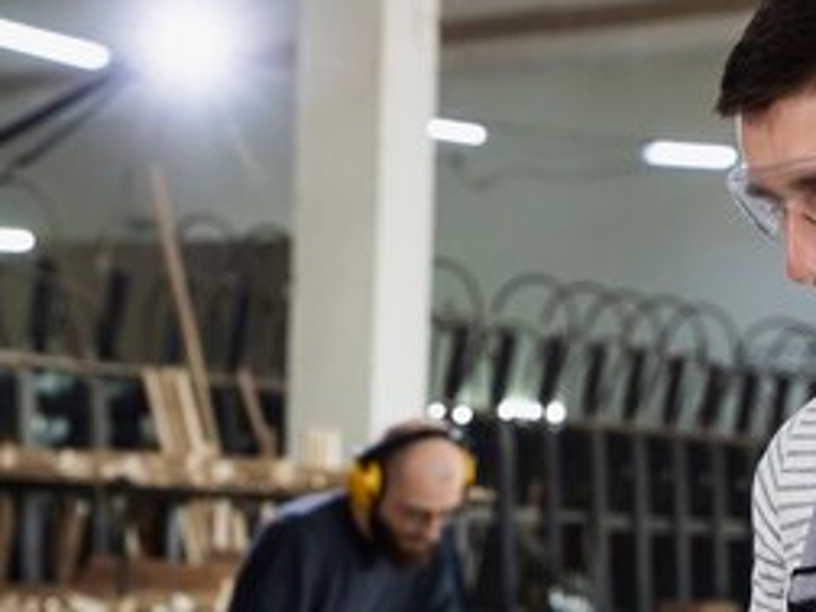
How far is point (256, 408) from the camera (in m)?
8.734
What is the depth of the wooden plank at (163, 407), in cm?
807.8
